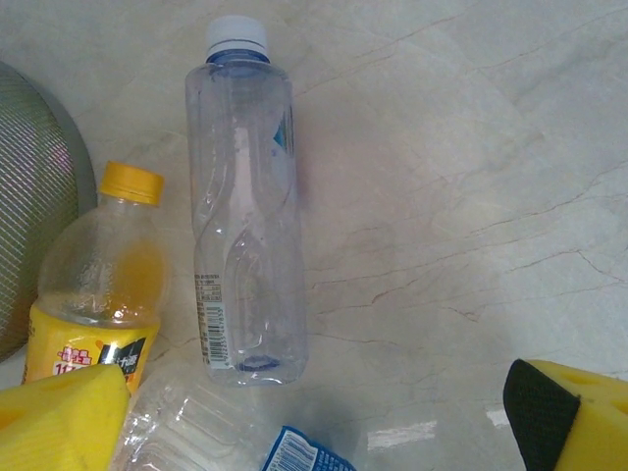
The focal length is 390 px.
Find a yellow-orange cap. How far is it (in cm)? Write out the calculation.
Pixel: (128, 182)
Endpoints: (128, 199), (136, 167)
Span in the image = sqrt((136 - 128)^2 + (199 - 167)^2) = 33 px
Real span ≈ 1.7 cm
Depth = focal length * real span / span in the image = 390 * 1.7 / 33 = 20.1 cm
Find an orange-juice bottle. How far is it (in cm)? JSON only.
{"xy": [103, 275], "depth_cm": 19.4}
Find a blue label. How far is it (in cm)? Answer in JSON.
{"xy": [292, 453], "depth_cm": 18.3}
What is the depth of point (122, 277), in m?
0.200
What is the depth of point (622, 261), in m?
0.201
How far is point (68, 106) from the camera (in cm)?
25.0
